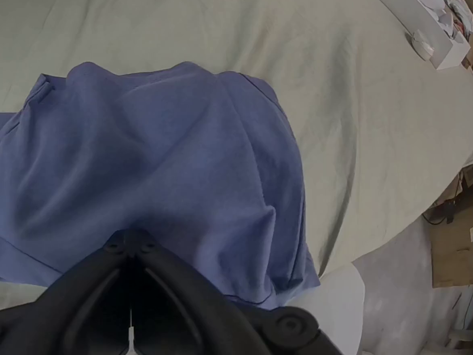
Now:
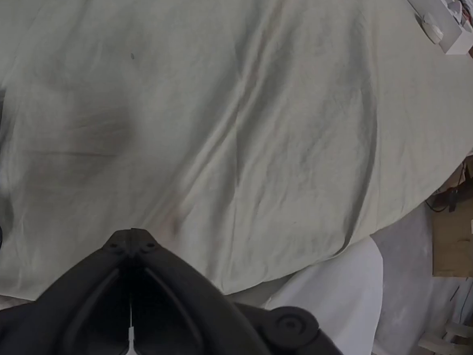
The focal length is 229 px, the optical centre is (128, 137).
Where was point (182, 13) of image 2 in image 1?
[166, 49]
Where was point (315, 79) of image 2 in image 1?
[294, 111]
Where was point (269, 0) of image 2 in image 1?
[252, 33]
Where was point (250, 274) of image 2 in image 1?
hidden
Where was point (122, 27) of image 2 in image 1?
[109, 63]
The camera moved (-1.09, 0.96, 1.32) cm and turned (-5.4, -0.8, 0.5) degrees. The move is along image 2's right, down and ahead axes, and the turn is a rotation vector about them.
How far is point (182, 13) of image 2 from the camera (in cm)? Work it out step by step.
Match in image 1: (166, 49)
Lens distortion: too large to triangulate
Depth by eye ≈ 19.3 cm
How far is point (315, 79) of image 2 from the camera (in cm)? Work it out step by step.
Match in image 1: (294, 111)
Lens distortion: too large to triangulate
Depth by eye ≈ 13.9 cm
